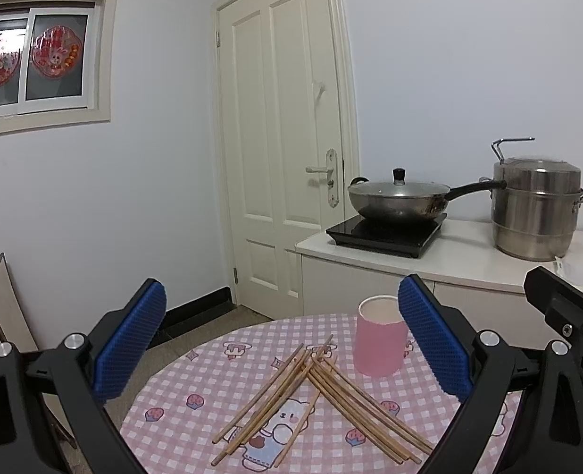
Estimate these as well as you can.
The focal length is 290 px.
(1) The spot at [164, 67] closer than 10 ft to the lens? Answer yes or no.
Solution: yes
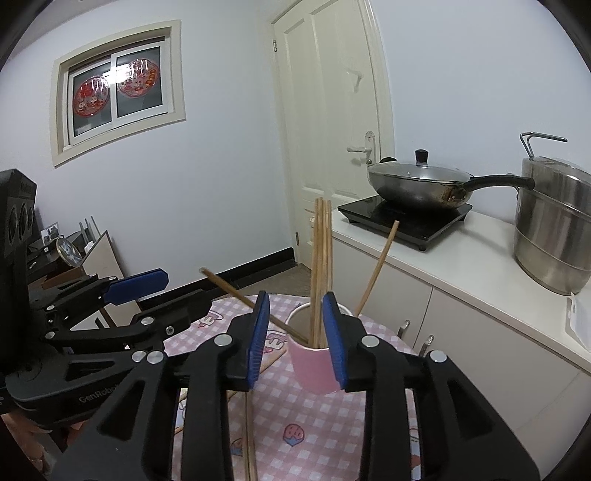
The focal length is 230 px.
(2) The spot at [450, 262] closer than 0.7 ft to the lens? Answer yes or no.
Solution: no
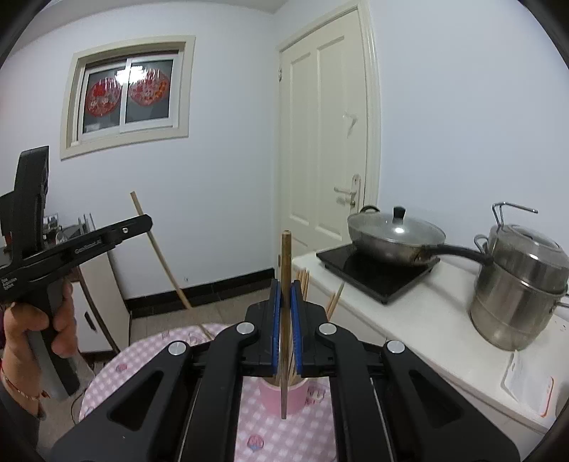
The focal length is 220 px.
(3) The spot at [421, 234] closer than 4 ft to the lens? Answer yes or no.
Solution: yes
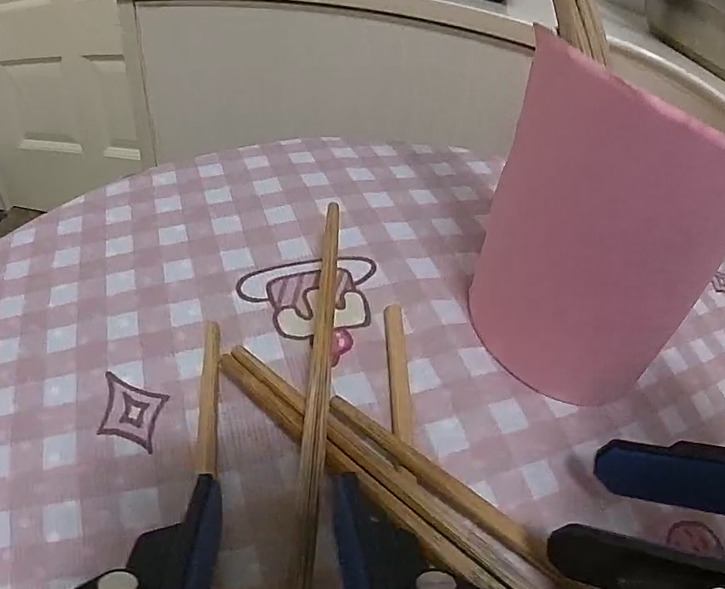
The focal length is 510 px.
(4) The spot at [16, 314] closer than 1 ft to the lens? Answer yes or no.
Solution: yes
